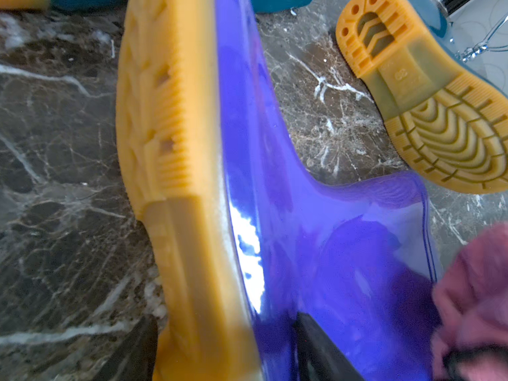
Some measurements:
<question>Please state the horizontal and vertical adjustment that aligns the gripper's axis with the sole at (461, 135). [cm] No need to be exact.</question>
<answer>right: 23cm, then up: 4cm</answer>
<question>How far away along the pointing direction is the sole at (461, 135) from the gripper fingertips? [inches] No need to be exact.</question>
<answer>around 6in</answer>
